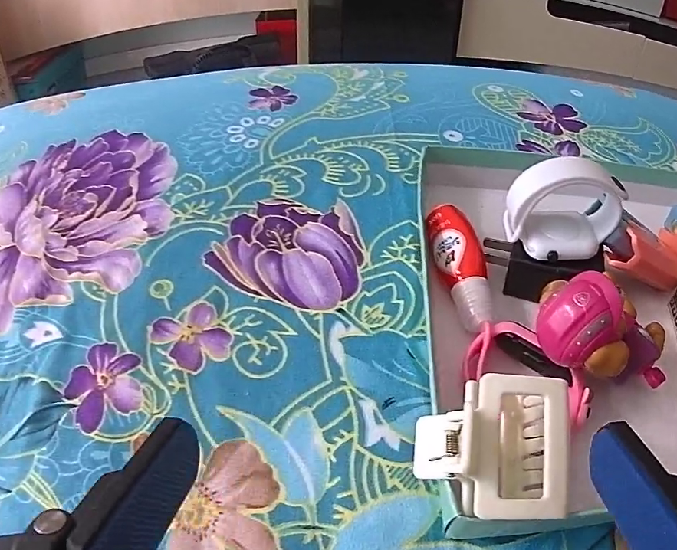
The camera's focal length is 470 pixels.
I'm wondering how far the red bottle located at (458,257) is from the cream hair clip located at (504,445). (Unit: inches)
4.4
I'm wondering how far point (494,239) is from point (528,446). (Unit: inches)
5.2
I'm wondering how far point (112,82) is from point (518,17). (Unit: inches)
54.6
